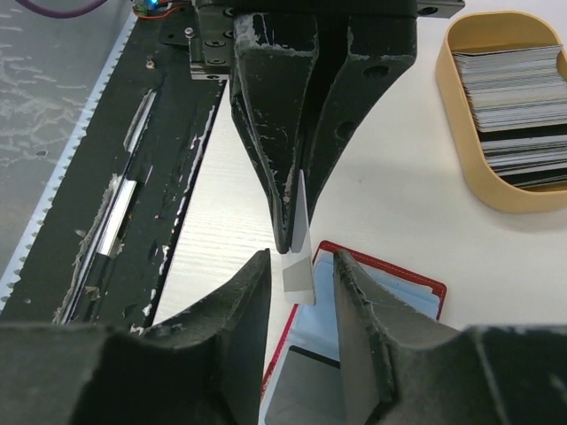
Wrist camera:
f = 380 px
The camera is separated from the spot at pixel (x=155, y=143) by 36.2 cm.
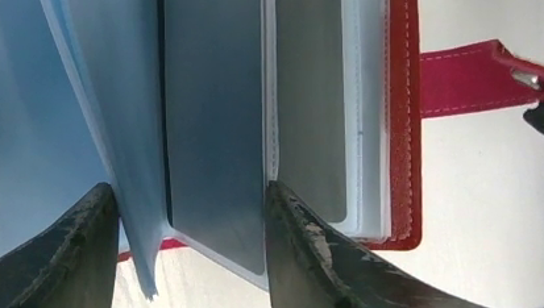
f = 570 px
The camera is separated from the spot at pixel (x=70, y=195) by 16.9 cm.
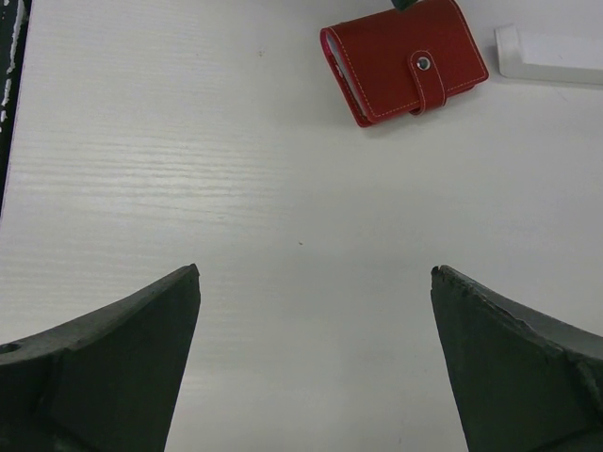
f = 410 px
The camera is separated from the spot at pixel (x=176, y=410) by 23.2 cm.
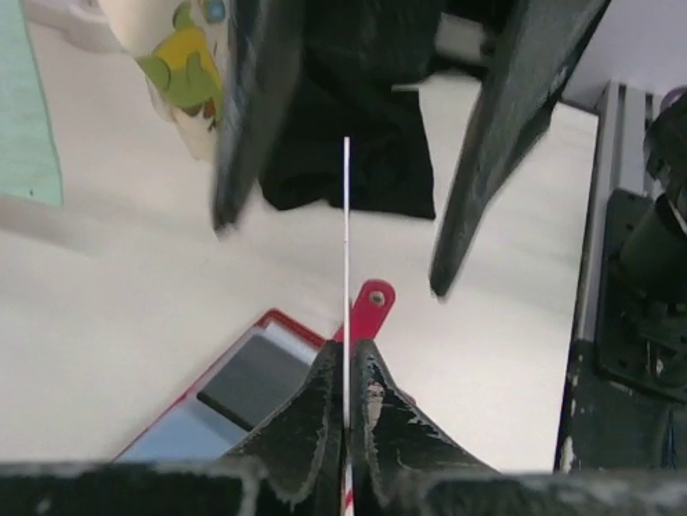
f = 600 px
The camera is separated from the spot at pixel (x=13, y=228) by 37.7 cm.
